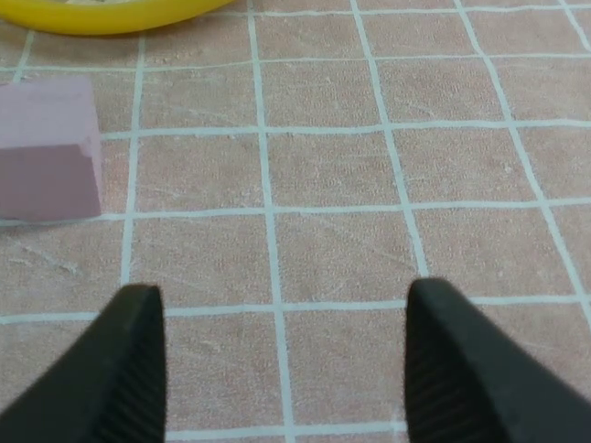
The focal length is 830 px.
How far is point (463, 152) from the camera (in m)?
0.309
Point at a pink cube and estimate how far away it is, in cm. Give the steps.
Position in the image: (42, 137)
Edges: (35, 80), (47, 220)
Apparent size = sqrt((47 - 35)^2 + (220 - 80)^2) = 141 px
Actual size ≈ 4.8 cm
Depth = focal length * actual size / apparent size = 830 * 4.8 / 141 = 28.3 cm
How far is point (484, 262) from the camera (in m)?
0.272
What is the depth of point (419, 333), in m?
0.107
